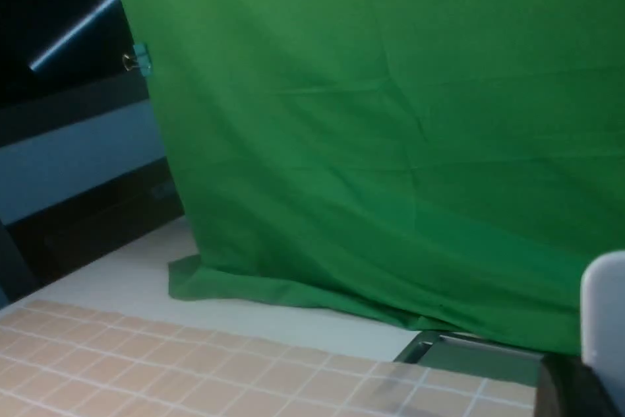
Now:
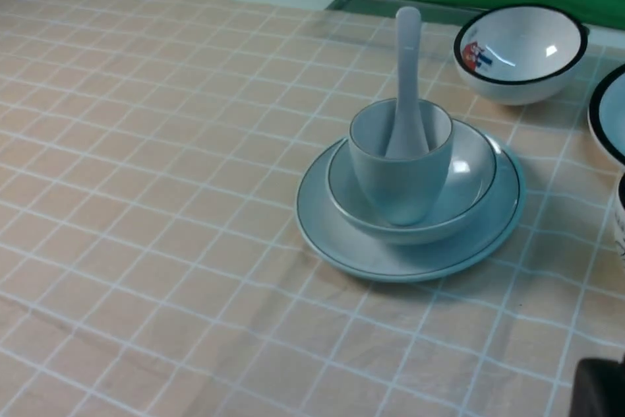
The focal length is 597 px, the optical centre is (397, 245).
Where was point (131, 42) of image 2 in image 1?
[125, 408]
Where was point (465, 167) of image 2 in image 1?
out of view
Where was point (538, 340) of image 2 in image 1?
out of view
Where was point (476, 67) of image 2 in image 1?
out of view
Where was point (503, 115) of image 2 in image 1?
out of view
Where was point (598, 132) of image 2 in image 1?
out of view
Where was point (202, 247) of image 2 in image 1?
out of view
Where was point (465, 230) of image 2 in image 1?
out of view
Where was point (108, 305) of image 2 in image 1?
out of view
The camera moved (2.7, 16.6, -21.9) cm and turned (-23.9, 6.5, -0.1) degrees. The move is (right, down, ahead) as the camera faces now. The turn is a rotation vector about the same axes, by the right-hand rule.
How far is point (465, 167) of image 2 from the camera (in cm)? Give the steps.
Match in image 1: out of view, so can't triangulate
Estimated depth ≈ 46.9 cm
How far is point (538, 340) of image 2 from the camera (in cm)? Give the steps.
Match in image 1: out of view, so can't triangulate
Estimated depth ≈ 39.5 cm
